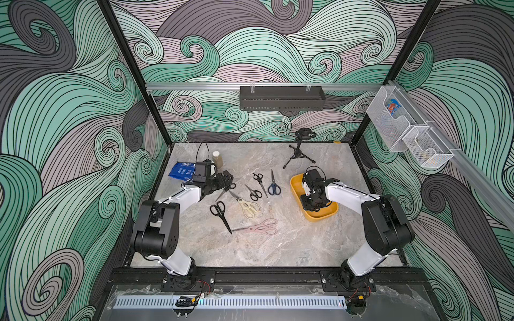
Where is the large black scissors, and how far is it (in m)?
(218, 210), 0.941 m
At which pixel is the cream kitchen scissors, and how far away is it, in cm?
(248, 208), 93.8 cm
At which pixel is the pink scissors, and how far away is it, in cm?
(265, 227), 88.5 cm
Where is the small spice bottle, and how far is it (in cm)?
(218, 159), 104.8 cm
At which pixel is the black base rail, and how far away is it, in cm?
(149, 278), 76.2 cm
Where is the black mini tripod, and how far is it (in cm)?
(304, 133), 88.7 cm
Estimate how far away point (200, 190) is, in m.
0.68
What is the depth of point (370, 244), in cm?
50.3
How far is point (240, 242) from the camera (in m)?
0.85
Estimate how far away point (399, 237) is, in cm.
46.7
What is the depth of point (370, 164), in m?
1.12
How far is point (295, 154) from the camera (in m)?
1.10
